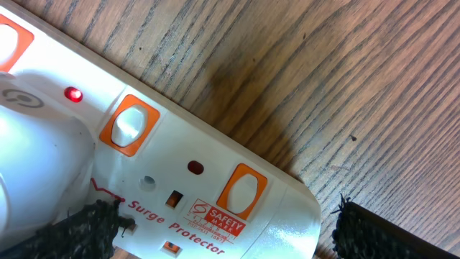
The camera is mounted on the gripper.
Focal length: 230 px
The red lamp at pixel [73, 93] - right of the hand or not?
No
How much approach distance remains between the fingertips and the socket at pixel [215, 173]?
About 0.01 m
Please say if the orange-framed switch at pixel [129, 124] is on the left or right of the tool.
Left
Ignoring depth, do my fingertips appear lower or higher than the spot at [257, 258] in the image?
Higher
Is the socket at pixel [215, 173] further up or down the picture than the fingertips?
Up
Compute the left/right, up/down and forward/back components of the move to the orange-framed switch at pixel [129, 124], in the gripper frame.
Left by 0.04 m, then up by 0.03 m, then forward by 0.01 m
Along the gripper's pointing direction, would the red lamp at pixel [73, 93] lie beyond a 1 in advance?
No
